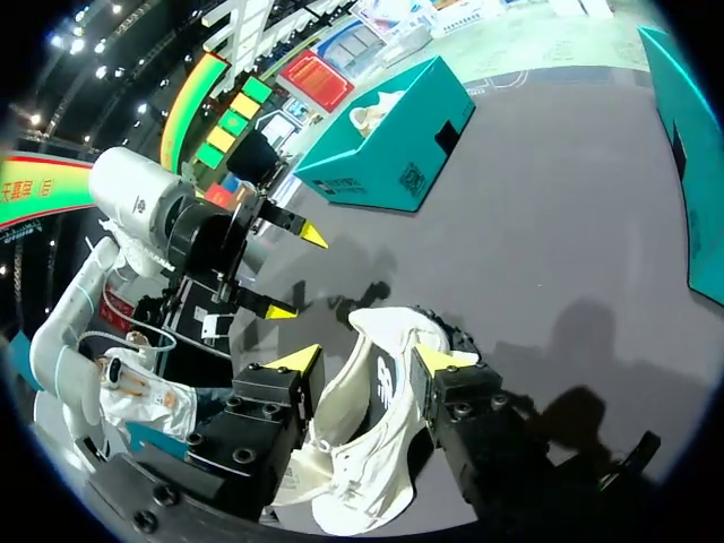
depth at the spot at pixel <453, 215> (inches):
12.4
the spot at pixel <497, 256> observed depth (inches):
9.4
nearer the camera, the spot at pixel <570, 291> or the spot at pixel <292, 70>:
spot at pixel <570, 291>
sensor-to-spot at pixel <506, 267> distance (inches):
8.9
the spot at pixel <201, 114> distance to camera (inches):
181.7
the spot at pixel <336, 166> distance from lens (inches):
14.8
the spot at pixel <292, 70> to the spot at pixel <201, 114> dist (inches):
112.0
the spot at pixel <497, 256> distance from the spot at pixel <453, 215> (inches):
3.9
